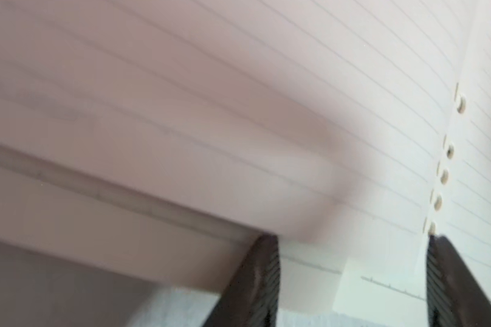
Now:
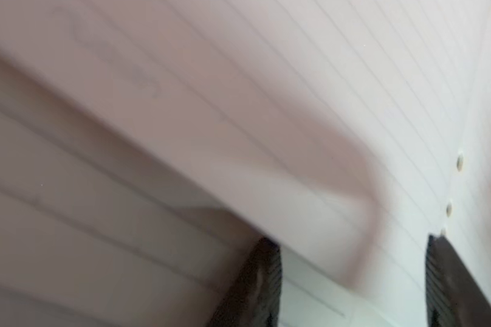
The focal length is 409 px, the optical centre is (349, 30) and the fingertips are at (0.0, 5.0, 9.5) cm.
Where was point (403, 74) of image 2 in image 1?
[377, 18]
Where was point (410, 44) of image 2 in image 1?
out of view
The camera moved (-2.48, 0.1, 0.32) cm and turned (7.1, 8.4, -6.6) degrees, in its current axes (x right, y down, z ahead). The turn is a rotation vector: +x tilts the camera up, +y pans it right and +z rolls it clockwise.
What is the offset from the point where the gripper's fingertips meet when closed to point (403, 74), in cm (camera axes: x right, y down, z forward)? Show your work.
In image 1: (377, 18)
Lens distortion: small
Corrected for the turn = (377, 18) rotated by (-7.1, -8.4, 6.6) degrees = (315, 69)
Shift in x = 315 - 403 = -88 px
Pixels from centre = 315 - 349 = -34 px
Depth = (focal length * move right - pixels from centre * move ahead) / shift = (409 * (-2.48) - (-34) * 0.32) / (-88) = (-1014.32 - (-10.88)) / (-88) = -1003.44 / (-88) = 11.4 cm
Right of the camera = (x - centre x) * depth / focal length = (403 - 349) * 11.4 / 409 = 1.5 cm
Down from the camera = (y - centre y) * depth / focal length = (74 - 30) * 11.4 / 409 = 1.2 cm
Offset = (right, down, depth) - fingertips = (1.5, 1.2, 11.4) - (0.0, 5.0, 9.5) = (1.5, -3.8, 1.9) cm
If I closed now, would that point be between the fingertips? no
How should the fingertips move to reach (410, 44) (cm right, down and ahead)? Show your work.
In image 1: out of view, so can't triangulate
Estimated depth ~ 12.8 cm
Right of the camera = (x - centre x) * depth / focal length = (410 - 349) * 12.8 / 409 = 1.9 cm
Down from the camera = (y - centre y) * depth / focal length = (44 - 30) * 12.8 / 409 = 0.4 cm
Offset = (right, down, depth) - fingertips = (1.9, 0.4, 12.8) - (0.0, 5.0, 9.5) = (1.9, -4.6, 3.3) cm
If I closed now, would that point be between the fingertips? no
